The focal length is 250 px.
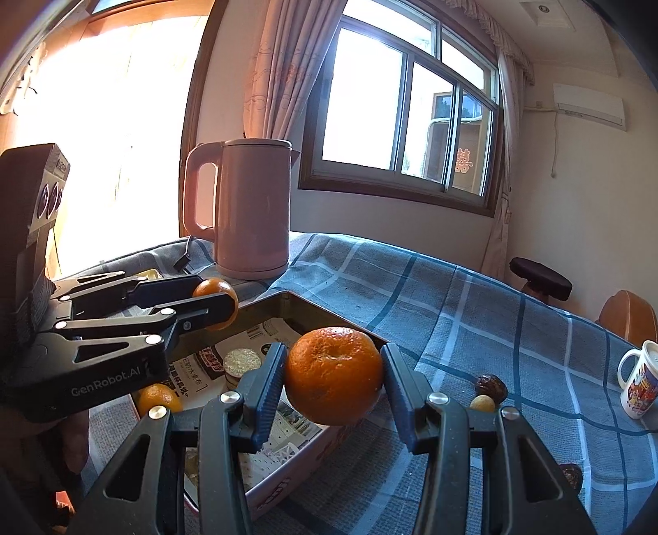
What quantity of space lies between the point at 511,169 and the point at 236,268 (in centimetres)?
238.5

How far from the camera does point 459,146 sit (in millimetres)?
1595

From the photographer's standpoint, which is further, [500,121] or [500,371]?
[500,121]

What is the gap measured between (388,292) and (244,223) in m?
0.251

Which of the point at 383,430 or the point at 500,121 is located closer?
the point at 383,430

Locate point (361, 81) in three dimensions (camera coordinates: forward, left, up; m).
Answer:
(1.067, -0.166, 1.121)

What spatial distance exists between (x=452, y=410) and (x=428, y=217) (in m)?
1.687

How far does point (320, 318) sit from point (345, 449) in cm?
13.7

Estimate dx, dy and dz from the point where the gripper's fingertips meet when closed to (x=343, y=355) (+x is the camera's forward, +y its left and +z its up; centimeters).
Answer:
(-2.8, -0.4, 0.7)

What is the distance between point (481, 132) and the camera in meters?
1.641

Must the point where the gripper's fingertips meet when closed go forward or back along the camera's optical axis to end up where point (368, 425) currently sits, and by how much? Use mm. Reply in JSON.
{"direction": "forward", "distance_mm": 54}

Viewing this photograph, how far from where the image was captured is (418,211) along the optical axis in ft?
4.943

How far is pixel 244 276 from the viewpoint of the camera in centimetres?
39.8

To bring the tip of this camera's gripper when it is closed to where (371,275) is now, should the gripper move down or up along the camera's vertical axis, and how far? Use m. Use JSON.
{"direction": "up", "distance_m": 0.050}

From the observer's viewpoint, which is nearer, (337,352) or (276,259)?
(337,352)

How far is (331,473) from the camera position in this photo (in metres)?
0.141

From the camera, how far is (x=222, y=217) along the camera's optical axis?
37.7 cm

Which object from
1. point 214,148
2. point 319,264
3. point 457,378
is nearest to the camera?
point 457,378

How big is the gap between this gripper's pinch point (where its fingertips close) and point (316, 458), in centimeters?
7.4

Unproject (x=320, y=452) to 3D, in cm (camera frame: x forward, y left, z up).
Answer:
(13.2, 0.7, -10.5)

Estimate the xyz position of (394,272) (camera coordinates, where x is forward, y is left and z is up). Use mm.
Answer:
(410, -103, 19)

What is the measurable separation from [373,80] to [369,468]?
1619 millimetres

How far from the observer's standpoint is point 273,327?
0.929 feet

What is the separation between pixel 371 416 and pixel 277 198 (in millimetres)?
338

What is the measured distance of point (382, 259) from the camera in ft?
1.411

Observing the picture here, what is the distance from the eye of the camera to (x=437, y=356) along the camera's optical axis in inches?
10.58

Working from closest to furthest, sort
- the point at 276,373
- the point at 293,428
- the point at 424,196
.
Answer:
the point at 276,373, the point at 293,428, the point at 424,196
